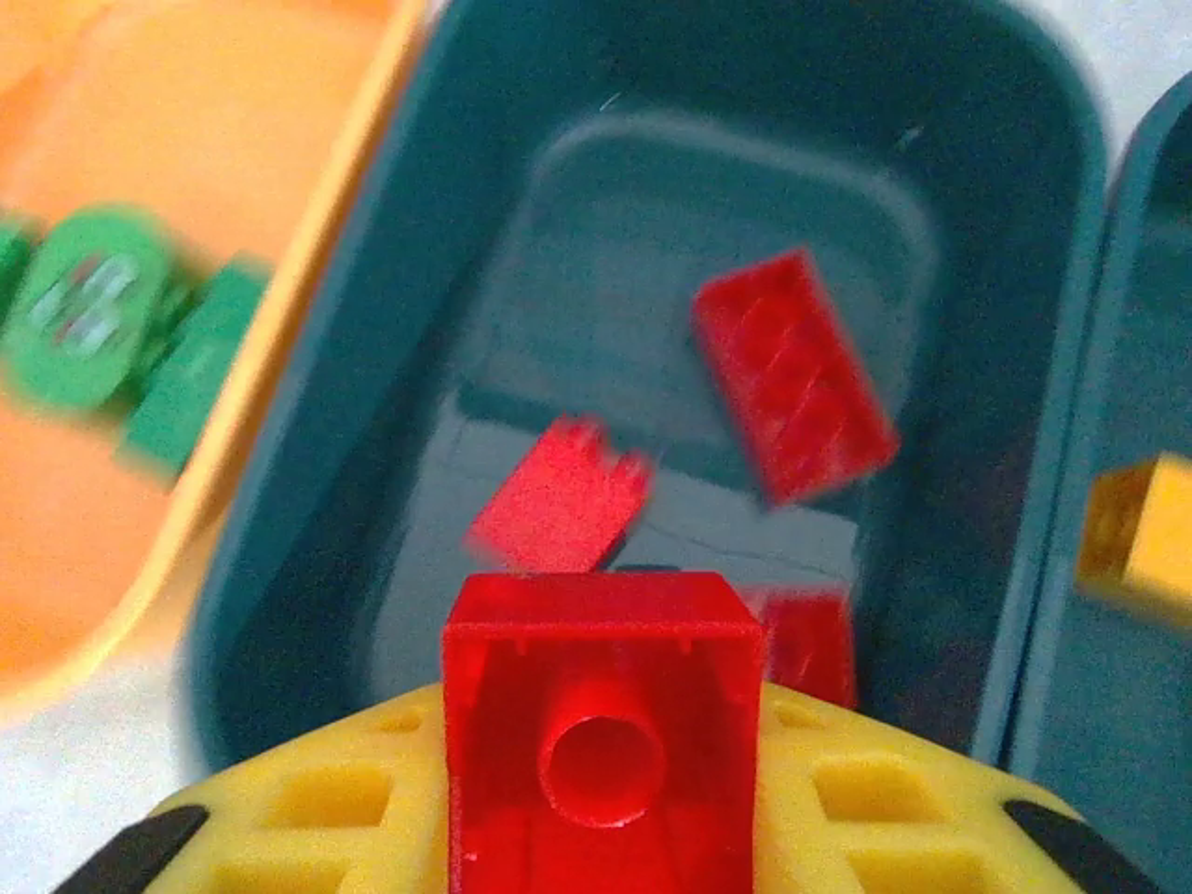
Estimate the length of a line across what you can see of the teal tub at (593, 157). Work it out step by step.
Physical size ≈ 17.3 cm
Opposite edges: (282, 383), (1073, 383)
Apparent size = 1073 − 282 = 791 px
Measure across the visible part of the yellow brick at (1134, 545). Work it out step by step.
Physical size ≈ 3.7 cm
Opposite edges: (1134, 468), (1134, 606)
Apparent size = 606 − 468 = 138 px
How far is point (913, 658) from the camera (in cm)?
17.6
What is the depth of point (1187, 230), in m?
0.218
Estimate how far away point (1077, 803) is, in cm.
19.5
